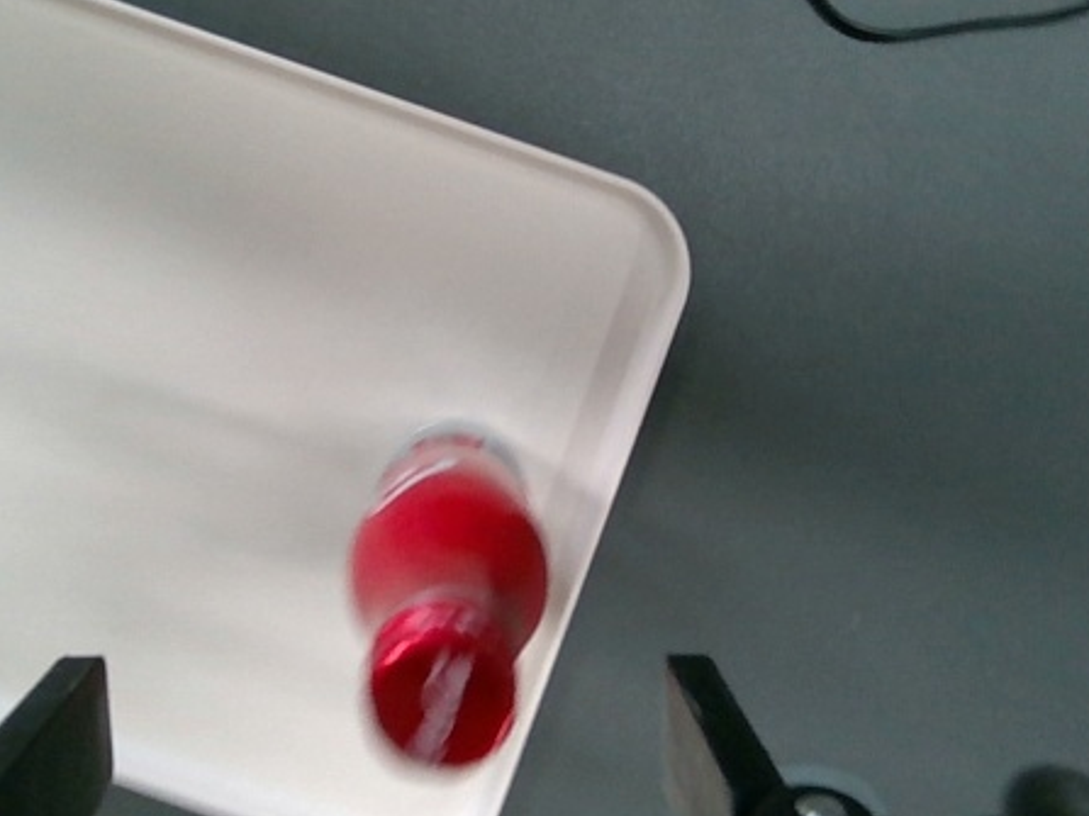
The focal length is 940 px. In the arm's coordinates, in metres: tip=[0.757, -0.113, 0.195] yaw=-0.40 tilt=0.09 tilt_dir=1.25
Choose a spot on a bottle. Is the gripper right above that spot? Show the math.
Bottle: at (447, 595)
Where the gripper would land: (400, 550)
Error right in the picture ≈ 0.012 m
Error up in the picture ≈ -0.005 m
Picture right, in the arm's axes = (cos(yaw), sin(yaw)) = (cos(-0.40), sin(-0.40)) = (0.921, -0.389)
Picture up, in the arm's axes = (-sin(yaw), cos(yaw)) = (0.389, 0.921)
Move = error right × picture right + error up × picture up = 0.012 × (0.921, -0.389) + (-0.005) × (0.389, 0.921) = (0.009, -0.009) m
Goal = tip + move = (0.757, -0.113) + (0.009, -0.009) = (0.766, -0.122) m
Distance to move = √(0.009² + (-0.009)²) = 0.013 m
Lined up (within 0.02 m)? 0.013 < 0.02, so yes
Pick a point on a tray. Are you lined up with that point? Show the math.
Tray: at (13, 325)
Where the gripper would land: (400, 550)
Error right in the picture ≈ -0.146 m
Error up in the picture ≈ 0.059 m
Picture right, in the arm's axes = (cos(yaw), sin(yaw)) = (cos(-0.40), sin(-0.40)) = (0.921, -0.389)
Picture up, in the arm's axes = (-sin(yaw), cos(yaw)) = (0.389, 0.921)
Move = error right × picture right + error up × picture up = -0.146 × (0.921, -0.389) + 0.059 × (0.389, 0.921) = (-0.112, 0.111) m
Goal = tip + move = (0.757, -0.113) + (-0.112, 0.111) = (0.645, -0.002) m
Distance to move = √((-0.112)² + 0.111²) = 0.158 m
Lined up (within 0.02 m)? 0.158 ≥ 0.02, so no
